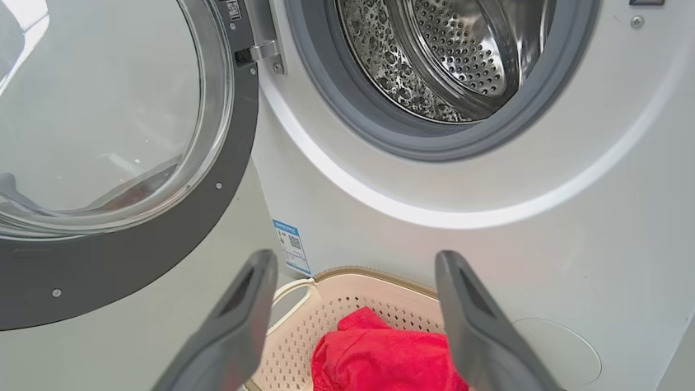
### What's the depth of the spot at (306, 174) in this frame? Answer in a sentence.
Its depth is about 58.4 centimetres.

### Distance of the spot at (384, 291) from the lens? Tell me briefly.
54.0 centimetres from the camera.

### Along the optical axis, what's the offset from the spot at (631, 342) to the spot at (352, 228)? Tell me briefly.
Close to 18.1 centimetres.

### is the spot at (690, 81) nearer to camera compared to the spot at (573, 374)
yes

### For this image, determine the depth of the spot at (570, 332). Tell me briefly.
Close to 43.1 centimetres.

